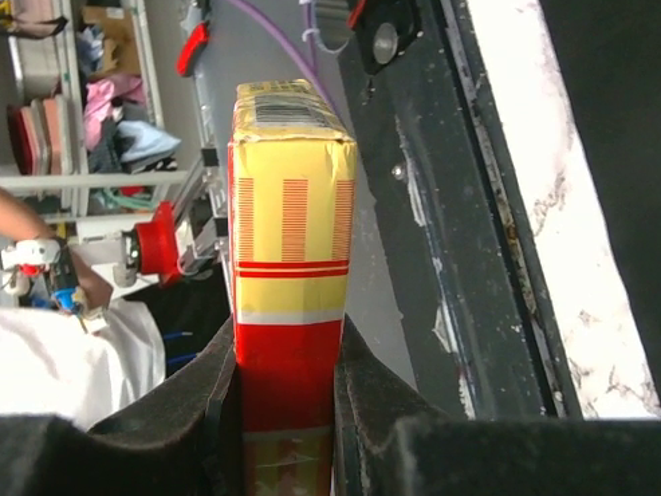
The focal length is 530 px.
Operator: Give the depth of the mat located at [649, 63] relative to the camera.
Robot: About 9.8 inches
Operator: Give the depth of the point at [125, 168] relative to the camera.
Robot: About 76.5 inches
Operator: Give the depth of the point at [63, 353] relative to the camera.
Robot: About 35.5 inches
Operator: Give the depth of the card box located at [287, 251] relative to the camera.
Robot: About 3.5 inches
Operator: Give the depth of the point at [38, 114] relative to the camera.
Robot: About 74.8 inches
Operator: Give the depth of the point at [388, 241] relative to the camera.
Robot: About 17.7 inches
